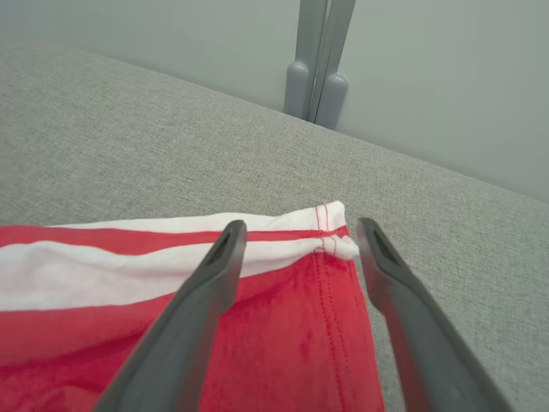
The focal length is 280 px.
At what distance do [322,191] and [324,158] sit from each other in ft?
0.11

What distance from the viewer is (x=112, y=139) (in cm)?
20.7

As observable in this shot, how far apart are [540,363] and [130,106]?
331mm

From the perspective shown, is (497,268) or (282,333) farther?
(497,268)

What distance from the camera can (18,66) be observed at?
246 mm

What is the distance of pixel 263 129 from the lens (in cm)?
23.4

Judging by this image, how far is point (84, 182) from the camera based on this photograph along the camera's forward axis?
0.18 metres

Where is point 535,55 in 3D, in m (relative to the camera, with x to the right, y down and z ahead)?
(0.303, -0.176, 0.299)

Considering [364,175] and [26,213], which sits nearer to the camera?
[26,213]

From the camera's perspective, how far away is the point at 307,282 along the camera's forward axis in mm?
167

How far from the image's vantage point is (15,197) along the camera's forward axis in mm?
174

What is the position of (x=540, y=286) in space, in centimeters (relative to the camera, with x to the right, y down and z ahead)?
(18.2, 5.6, 17.8)

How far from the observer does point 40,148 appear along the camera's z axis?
0.20 meters

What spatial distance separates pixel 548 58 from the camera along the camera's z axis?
0.971 feet

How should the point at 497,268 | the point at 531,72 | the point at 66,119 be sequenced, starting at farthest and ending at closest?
the point at 531,72
the point at 66,119
the point at 497,268

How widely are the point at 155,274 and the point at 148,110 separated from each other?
0.14m

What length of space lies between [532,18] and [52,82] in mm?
485

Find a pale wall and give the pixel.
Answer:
(497, 86)
